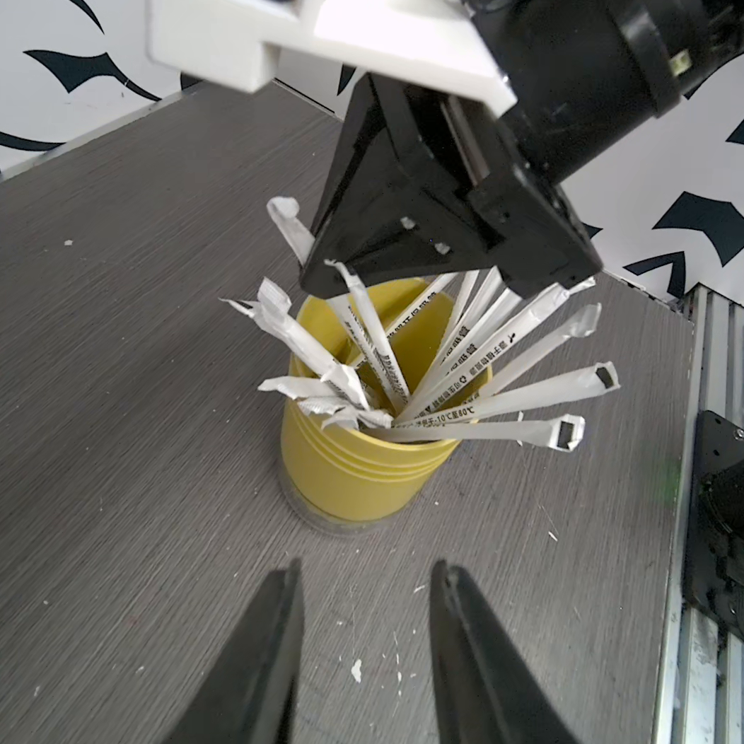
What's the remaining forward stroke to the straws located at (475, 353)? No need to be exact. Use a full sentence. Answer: Depth-wise, along the approach, the straws located at (475, 353) lie in front of the fingers by 0.16 m.
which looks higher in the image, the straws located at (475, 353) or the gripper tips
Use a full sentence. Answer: In the image, the straws located at (475, 353) appears higher than the gripper tips.
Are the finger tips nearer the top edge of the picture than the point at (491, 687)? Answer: Yes.
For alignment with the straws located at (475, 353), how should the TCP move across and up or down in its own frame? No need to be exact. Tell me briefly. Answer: It's 0.06 m right and 0.04 m down.
